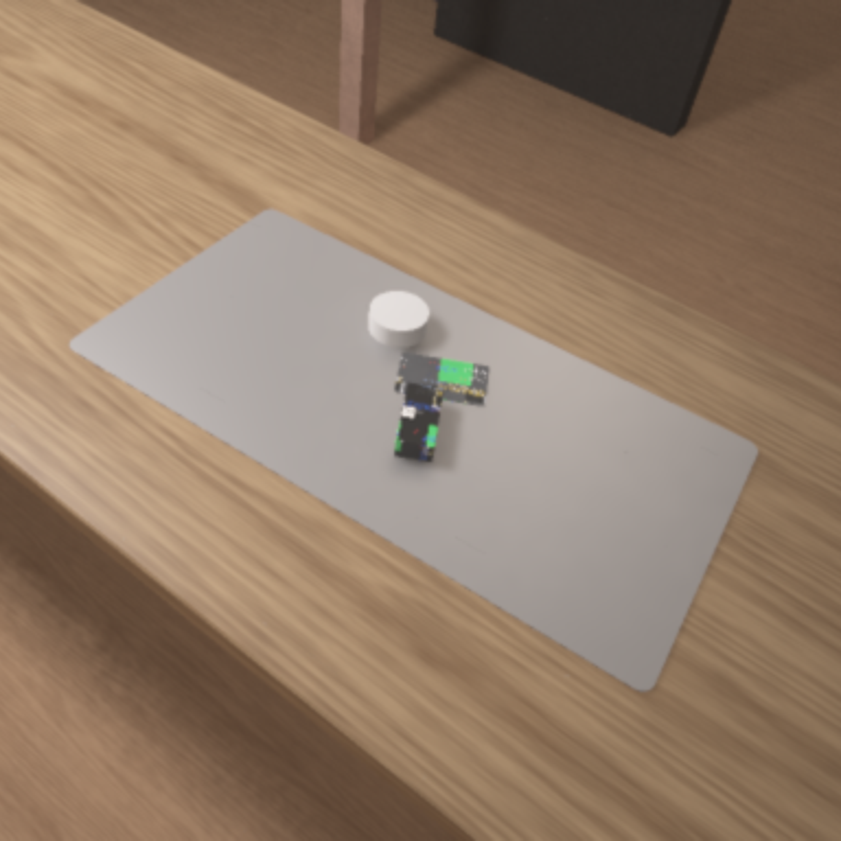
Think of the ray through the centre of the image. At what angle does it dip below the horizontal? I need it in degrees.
48
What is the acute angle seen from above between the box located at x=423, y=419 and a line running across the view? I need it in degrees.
83
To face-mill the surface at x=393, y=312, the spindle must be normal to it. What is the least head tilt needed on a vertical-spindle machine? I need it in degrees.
0
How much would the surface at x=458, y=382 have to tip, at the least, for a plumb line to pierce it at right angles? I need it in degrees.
0
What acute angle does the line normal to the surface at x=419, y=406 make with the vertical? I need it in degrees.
0
